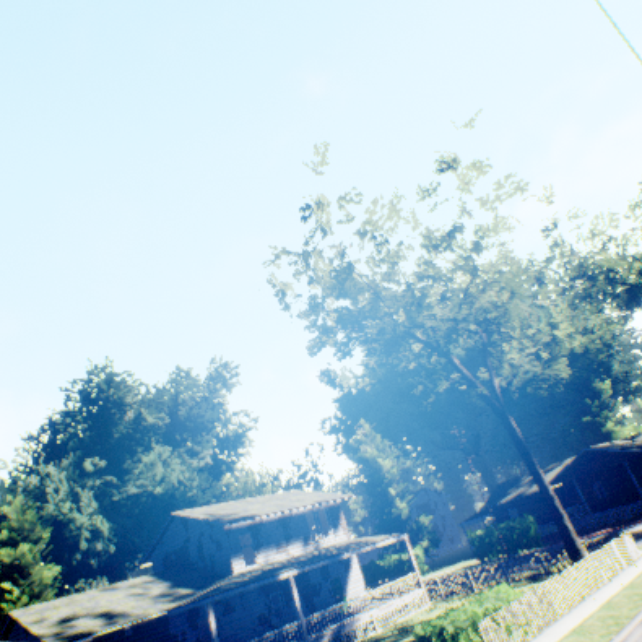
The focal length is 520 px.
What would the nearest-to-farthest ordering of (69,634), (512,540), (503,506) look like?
1. (69,634)
2. (512,540)
3. (503,506)

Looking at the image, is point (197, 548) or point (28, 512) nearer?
point (197, 548)

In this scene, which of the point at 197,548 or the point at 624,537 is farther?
the point at 197,548

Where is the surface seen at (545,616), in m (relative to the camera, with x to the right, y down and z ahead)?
(7.97, 10.64, 18.41)

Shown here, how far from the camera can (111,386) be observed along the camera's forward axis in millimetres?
53915

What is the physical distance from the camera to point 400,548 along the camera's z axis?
59577 mm

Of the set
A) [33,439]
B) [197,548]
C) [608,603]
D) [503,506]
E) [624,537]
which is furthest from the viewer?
[503,506]

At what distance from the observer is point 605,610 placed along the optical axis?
1778cm

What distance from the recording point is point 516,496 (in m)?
57.8

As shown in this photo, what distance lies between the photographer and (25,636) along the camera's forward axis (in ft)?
86.3

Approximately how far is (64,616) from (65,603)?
221cm

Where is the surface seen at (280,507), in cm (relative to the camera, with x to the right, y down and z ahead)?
(-276, 1262, 3427)

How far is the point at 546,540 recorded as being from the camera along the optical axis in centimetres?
4989

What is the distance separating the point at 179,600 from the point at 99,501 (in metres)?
25.2

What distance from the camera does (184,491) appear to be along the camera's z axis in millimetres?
44192

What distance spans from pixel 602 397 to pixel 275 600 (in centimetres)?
5917

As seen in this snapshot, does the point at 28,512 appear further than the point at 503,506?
No

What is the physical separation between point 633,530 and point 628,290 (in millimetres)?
24549

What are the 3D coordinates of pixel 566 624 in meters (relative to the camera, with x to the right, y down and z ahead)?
(8.31, 10.41, 17.54)

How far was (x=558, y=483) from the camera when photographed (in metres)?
51.9

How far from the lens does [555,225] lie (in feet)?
162

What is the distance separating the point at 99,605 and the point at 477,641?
20.0m

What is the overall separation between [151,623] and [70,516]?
2123 centimetres
